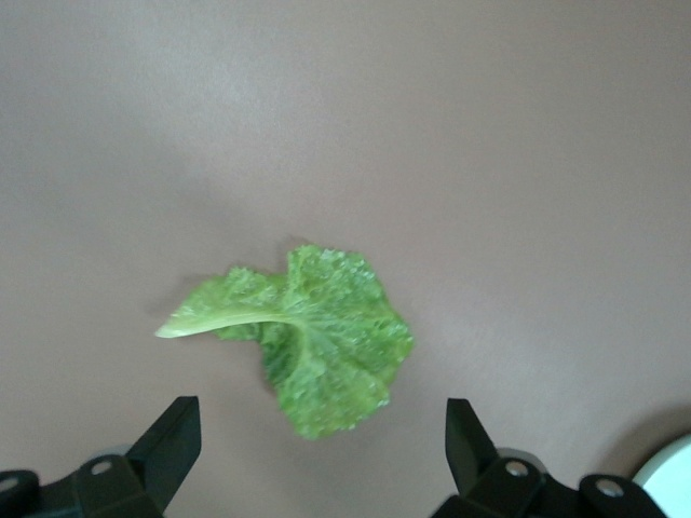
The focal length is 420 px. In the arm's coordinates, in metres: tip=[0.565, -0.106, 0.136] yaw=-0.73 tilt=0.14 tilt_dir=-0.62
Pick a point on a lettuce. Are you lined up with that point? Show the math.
Lettuce: at (329, 334)
Spot straight below the gripper: (308, 339)
Offset right in the picture ≈ 0.015 m
Offset up in the picture ≈ 0.001 m
Picture right, in the arm's axes = (cos(yaw), sin(yaw)) = (cos(-0.73), sin(-0.73)) = (0.745, -0.667)
Picture up, in the arm's axes = (-sin(yaw), cos(yaw)) = (0.667, 0.745)
Move = offset right * picture right + offset up * picture up = 0.015 * (0.745, -0.667) + 0.001 * (0.667, 0.745) = (0.012, -0.009) m
Target = tip + move = (0.565, -0.106) + (0.012, -0.009) = (0.577, -0.115) m
Length of the move = sqrt(0.012^2 + (-0.009)^2) = 0.015 m
Lined up (within 0.02 m)? 0.015 < 0.02, so yes
